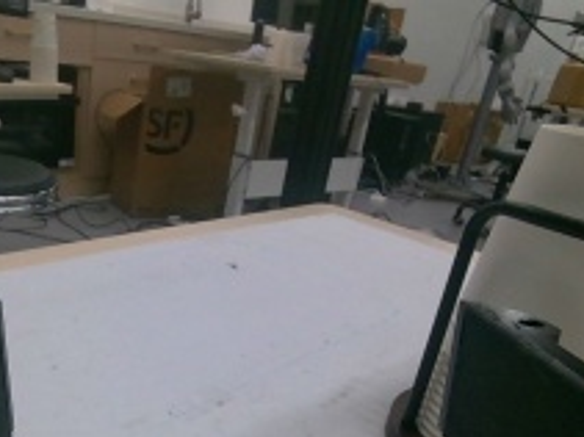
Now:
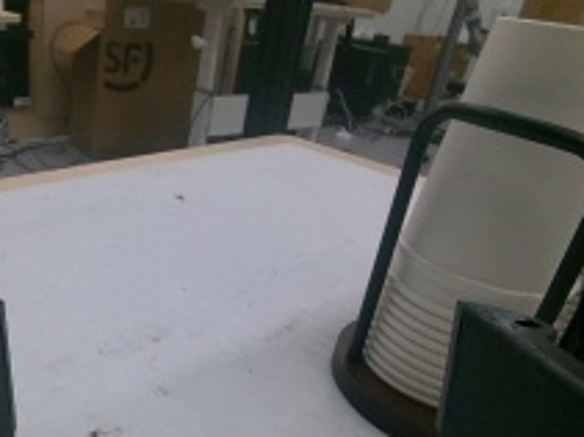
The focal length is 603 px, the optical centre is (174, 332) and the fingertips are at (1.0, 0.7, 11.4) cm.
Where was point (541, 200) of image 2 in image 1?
out of view
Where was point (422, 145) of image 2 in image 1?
[472, 239]
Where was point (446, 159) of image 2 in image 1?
[495, 248]
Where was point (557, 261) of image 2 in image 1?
out of view
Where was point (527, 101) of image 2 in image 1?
[569, 201]
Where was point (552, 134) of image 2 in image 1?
out of view
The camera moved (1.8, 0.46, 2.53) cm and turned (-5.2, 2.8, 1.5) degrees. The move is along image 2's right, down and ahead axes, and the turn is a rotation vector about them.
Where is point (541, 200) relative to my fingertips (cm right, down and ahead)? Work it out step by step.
Same point in image 1: out of view, so can't triangulate
Estimated depth ≈ 21.2 cm
Right of the camera = (x − centre x) × depth ÷ focal length = (541 − 174) × 21.2 ÷ 603 = 12.9 cm
Down from the camera = (y − centre y) × depth ÷ focal length = (200 − 332) × 21.2 ÷ 603 = -4.6 cm
From the fingertips = (right, down, depth) − fingertips = (12.9, -4.6, 21.2) − (1.0, 0.7, 11.4) = (11.9, -5.3, 9.8) cm
Between the fingers? no
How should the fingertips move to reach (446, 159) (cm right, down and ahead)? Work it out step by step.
Same point in image 1: (495, 248)
Lens distortion: small, but the shift is too small to rely on once the turn is undone
Estimated depth ≈ 23.0 cm
Right of the camera ≈ 10.5 cm
Down from the camera ≈ -6.7 cm
From the fingertips = (right, down, depth) − fingertips = (10.5, -6.7, 23.0) − (1.0, 0.7, 11.4) = (9.5, -7.4, 11.6) cm
Between the fingers? no
